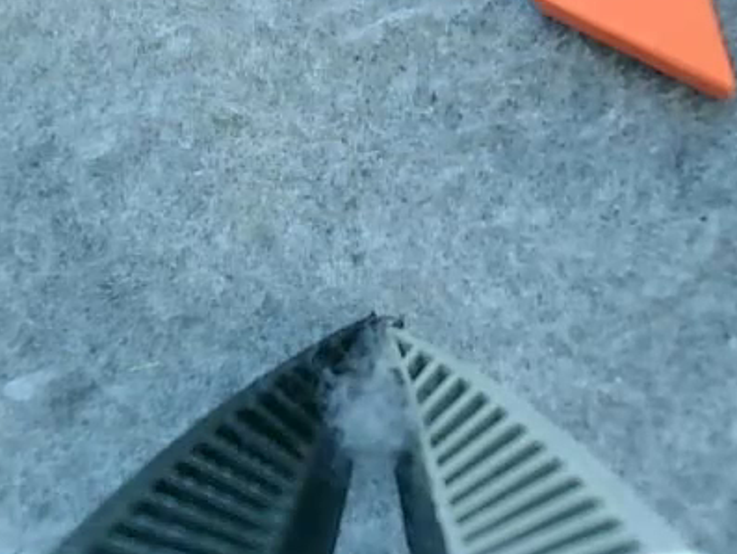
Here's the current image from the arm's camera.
[request] So how far is the spot at (734, 13) from the spot at (626, 501)?
[1] 79 millimeters [2] 174 millimeters
[reply] 1
[request] So how far is the spot at (509, 162) from the spot at (620, 396)?
[1] 41 millimeters [2] 82 millimeters
[reply] 1
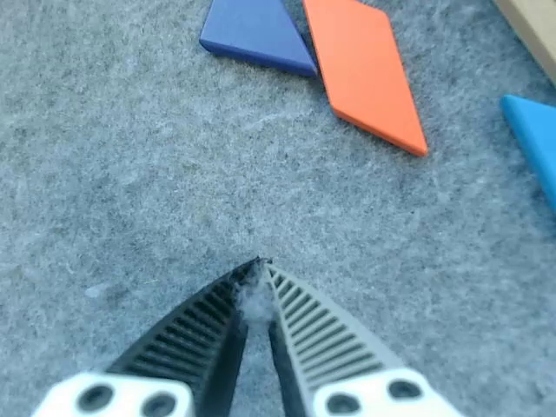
[request] So how far is the spot at (43, 307) from the dark blue triangle near (256, 29)?
[1] 92 millimeters [2] 142 millimeters
[reply] 2
[request] So how far is the spot at (100, 146) from the spot at (427, 144)?
[1] 74 millimeters [2] 129 millimeters
[reply] 2
